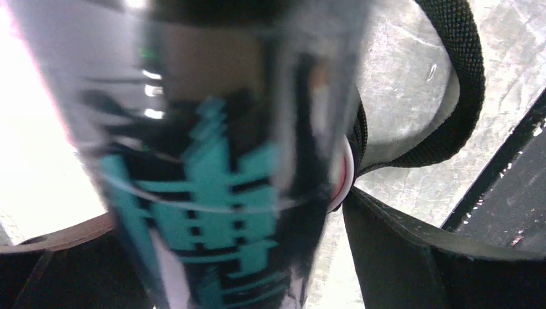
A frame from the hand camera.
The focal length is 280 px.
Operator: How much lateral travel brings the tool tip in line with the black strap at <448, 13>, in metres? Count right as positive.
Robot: +0.075
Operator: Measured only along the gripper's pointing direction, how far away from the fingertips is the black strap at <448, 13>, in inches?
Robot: 1.2
